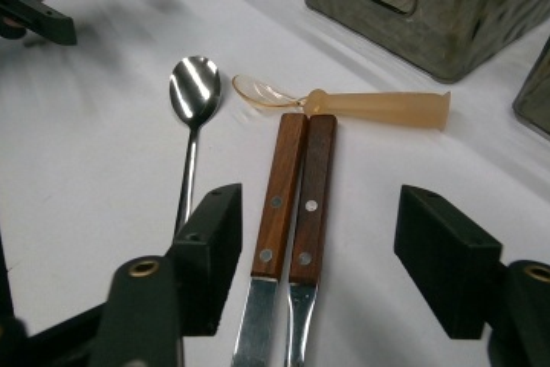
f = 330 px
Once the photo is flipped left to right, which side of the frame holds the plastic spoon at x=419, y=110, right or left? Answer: left
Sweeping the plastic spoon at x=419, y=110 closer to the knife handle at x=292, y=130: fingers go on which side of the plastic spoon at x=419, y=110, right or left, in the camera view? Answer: right
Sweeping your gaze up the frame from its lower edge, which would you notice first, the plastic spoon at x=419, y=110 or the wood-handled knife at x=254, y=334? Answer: the wood-handled knife
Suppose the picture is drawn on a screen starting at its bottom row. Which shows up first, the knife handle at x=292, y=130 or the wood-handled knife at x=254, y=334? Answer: the wood-handled knife
